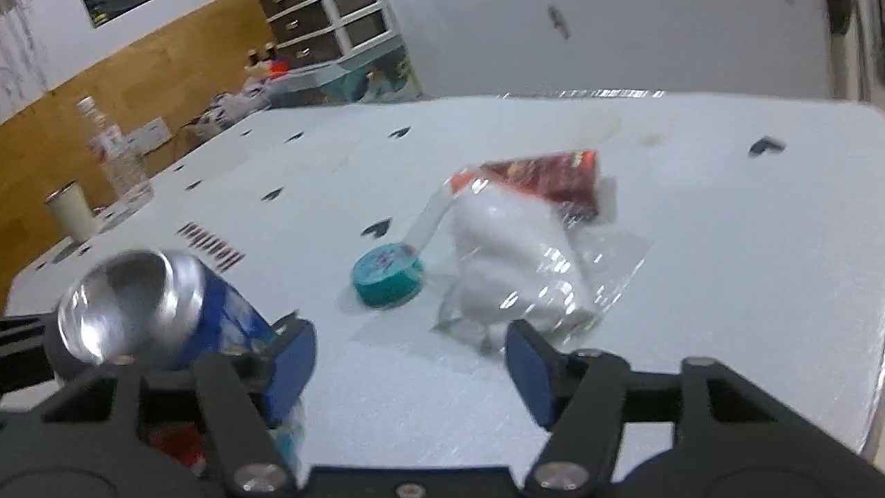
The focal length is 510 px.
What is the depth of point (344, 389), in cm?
26.9
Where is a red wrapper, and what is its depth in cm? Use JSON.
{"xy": [542, 173], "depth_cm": 33.8}
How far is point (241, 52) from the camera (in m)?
1.671
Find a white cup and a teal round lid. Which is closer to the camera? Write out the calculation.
White cup: at (70, 212), depth ≈ 78.9 cm
Teal round lid: at (387, 273), depth ≈ 32.4 cm
Depths: 32.4 < 78.9
Closer to the camera: teal round lid
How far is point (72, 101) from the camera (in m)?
1.336
